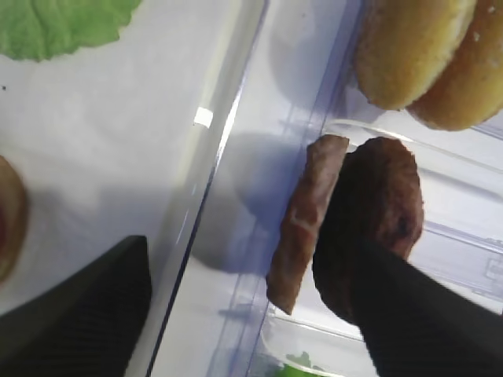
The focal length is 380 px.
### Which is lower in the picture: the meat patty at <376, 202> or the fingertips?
the fingertips

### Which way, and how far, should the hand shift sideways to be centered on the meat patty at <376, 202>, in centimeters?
5.4 cm right

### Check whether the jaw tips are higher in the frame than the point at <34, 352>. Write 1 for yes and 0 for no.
1

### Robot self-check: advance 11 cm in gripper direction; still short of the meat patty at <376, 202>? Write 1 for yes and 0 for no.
0

